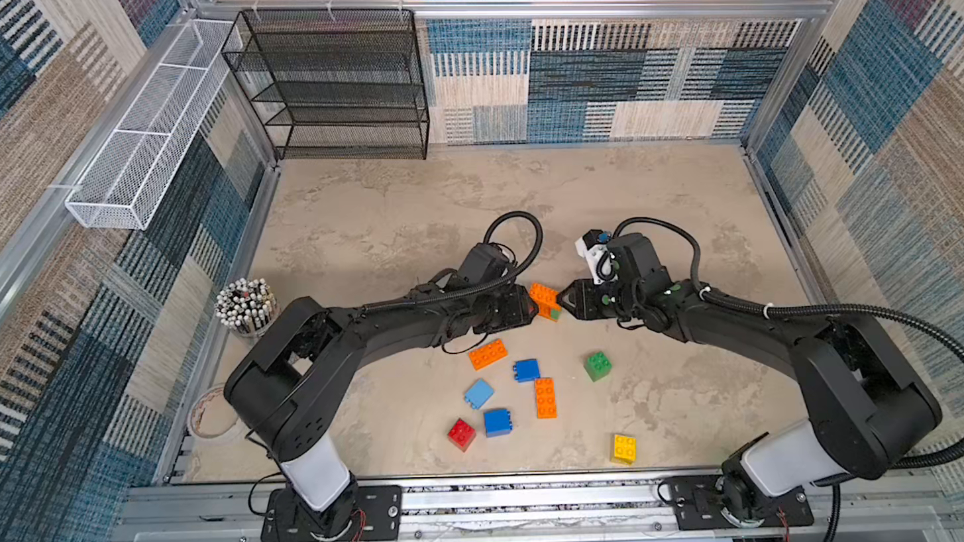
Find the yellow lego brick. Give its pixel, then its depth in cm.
(625, 450), 77.2 cm
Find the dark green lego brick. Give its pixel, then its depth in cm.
(598, 365), 85.8 cm
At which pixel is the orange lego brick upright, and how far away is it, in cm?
(545, 402), 84.9 cm
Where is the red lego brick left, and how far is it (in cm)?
(461, 434), 78.8 cm
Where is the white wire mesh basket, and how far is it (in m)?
(132, 170), 0.732 m
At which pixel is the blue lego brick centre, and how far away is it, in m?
(527, 370), 0.895 m
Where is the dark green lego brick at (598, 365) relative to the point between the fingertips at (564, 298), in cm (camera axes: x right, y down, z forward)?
5.1, 10.3, -5.3
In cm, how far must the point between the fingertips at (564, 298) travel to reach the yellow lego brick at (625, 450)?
26.0
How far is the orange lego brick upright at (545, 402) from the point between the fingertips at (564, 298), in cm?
17.9
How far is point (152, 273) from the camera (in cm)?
84.0
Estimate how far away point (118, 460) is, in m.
0.76
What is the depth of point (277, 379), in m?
0.48
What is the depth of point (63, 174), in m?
0.66
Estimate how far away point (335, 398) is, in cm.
48.1
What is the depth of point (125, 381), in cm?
78.0
